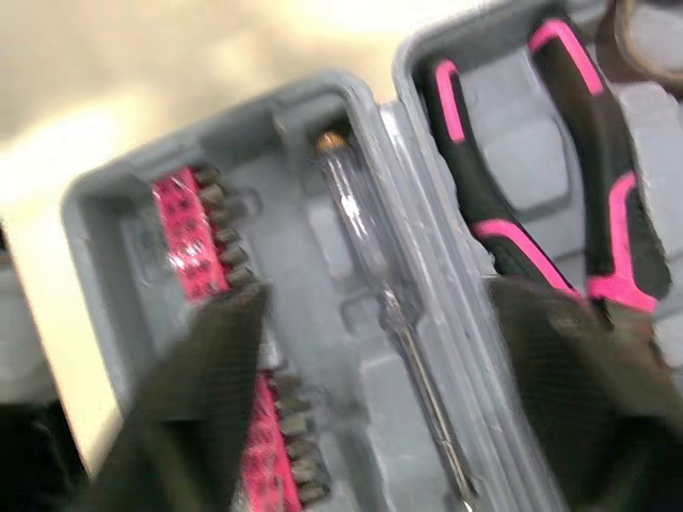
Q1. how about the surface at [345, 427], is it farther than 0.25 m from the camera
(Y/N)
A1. N.

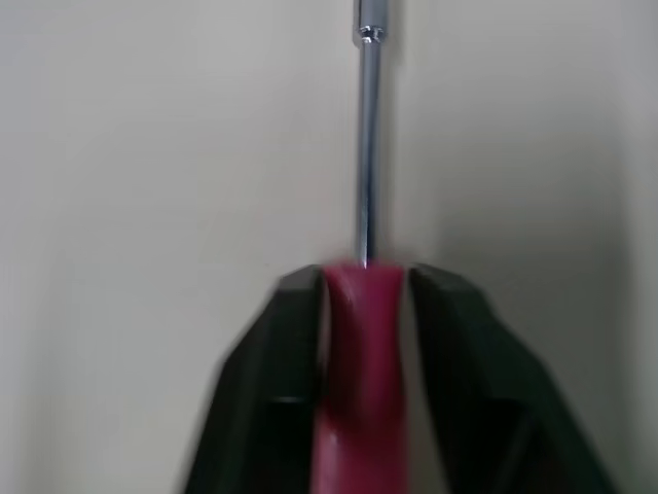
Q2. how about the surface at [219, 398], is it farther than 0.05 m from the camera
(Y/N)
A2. Y.

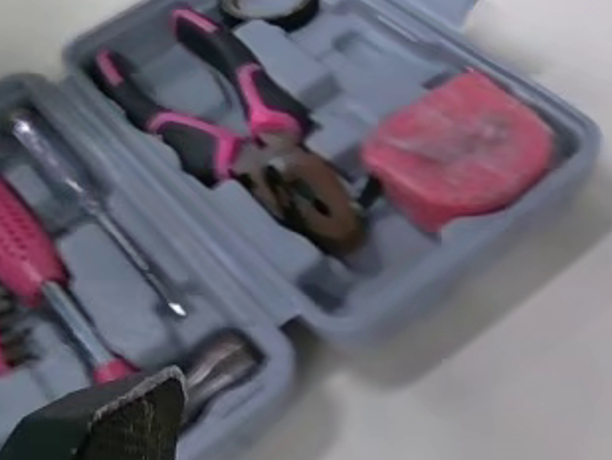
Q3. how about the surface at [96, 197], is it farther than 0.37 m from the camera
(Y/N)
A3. N.

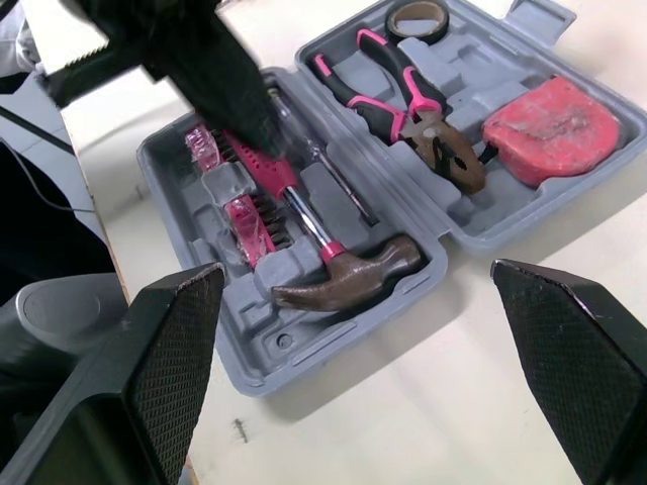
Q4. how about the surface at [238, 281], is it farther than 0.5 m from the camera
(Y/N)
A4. N.

